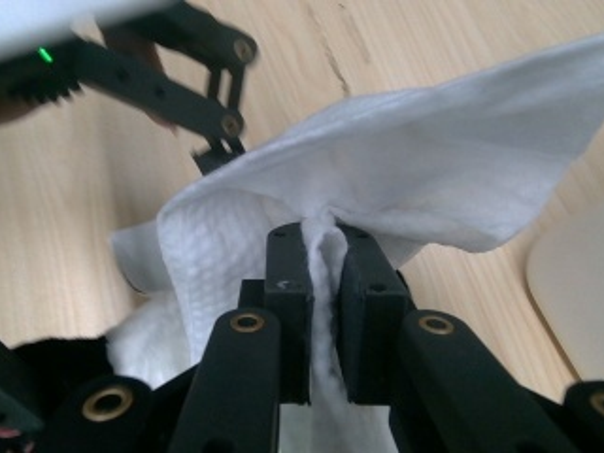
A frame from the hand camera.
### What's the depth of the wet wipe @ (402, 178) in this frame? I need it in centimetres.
10.1 centimetres

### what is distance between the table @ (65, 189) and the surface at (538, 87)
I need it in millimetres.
257 millimetres

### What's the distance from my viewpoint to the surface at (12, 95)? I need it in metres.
0.096 metres

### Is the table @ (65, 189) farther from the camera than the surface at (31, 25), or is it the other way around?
The table @ (65, 189)

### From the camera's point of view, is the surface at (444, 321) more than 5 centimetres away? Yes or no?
Yes

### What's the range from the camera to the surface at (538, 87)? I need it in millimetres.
90 millimetres

